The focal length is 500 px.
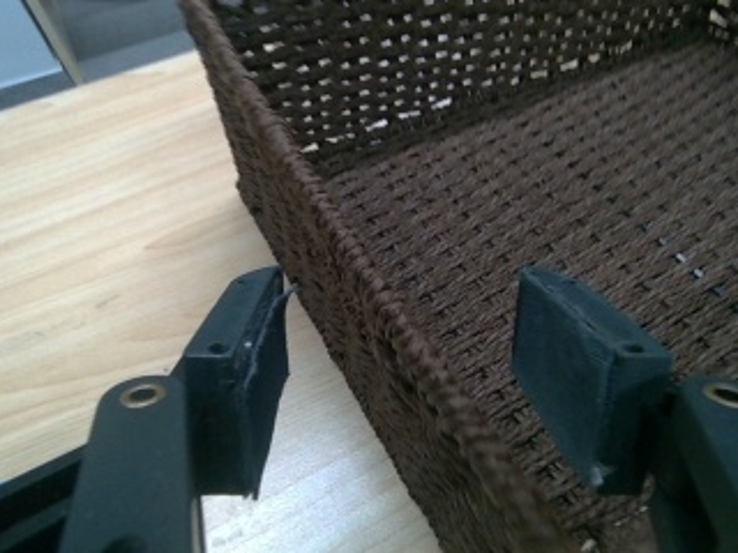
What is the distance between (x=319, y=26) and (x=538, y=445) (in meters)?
0.22

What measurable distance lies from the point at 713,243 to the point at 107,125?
1.269ft

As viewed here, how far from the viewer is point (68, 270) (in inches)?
10.87

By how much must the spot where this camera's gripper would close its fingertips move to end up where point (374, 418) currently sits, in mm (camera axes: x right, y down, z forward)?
(-3, 52, 95)

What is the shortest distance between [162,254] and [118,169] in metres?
0.08

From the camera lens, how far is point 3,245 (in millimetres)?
287

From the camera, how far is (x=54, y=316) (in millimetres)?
260

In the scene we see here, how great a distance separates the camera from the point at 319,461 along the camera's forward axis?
8.64 inches

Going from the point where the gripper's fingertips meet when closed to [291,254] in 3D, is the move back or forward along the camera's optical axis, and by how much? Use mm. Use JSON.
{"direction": "forward", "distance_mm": 105}

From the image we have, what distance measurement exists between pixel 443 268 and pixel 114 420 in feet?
0.71

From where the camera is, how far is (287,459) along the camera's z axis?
0.22 m

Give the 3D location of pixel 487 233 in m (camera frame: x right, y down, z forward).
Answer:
(0.065, -0.023, 0.277)

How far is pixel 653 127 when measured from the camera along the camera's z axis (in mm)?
323

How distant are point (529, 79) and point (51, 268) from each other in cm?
32.2

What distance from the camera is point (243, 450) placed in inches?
2.88

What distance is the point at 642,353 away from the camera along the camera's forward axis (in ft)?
0.23

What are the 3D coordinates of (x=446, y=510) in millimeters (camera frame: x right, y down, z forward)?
(24, 73, 156)

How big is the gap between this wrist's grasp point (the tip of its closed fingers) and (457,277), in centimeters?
15.3

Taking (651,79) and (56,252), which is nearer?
(56,252)

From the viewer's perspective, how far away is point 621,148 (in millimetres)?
313

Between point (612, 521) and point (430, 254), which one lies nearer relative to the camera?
point (612, 521)

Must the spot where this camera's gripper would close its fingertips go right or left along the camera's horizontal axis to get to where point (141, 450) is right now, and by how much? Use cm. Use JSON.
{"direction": "left", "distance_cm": 3.1}

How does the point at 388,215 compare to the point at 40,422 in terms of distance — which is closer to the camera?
the point at 40,422

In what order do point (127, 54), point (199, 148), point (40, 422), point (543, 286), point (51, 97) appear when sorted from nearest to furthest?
point (543, 286)
point (40, 422)
point (199, 148)
point (51, 97)
point (127, 54)

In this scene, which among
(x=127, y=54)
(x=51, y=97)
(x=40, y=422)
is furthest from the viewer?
(x=127, y=54)

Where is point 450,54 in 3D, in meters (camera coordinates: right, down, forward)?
(0.049, -0.133, 0.300)
